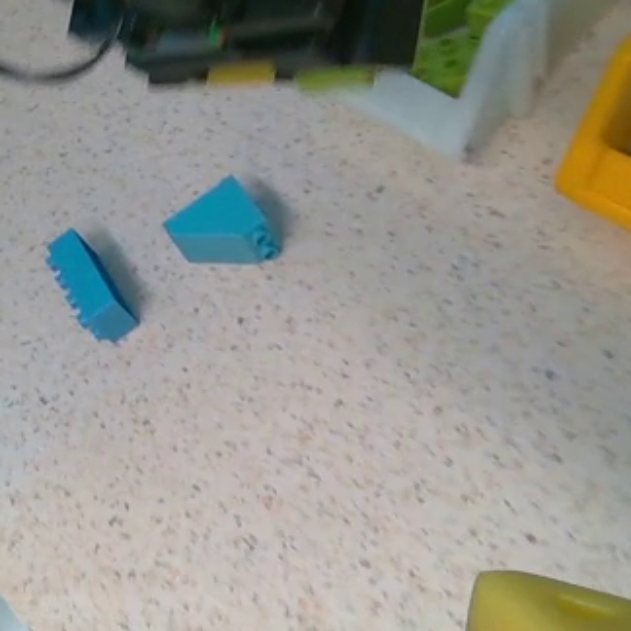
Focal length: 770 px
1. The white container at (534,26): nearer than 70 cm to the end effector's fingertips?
yes
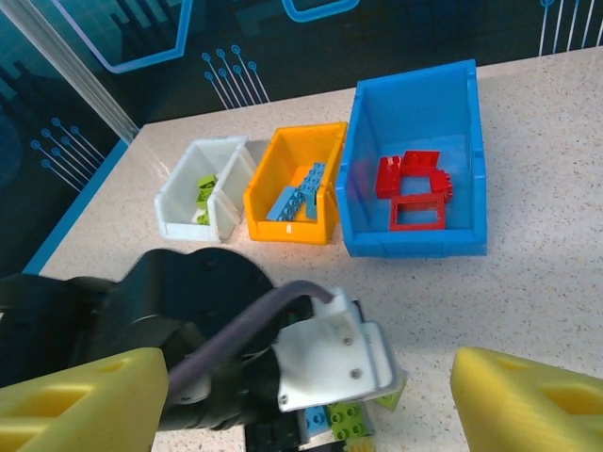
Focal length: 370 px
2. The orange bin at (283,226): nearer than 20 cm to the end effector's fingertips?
no
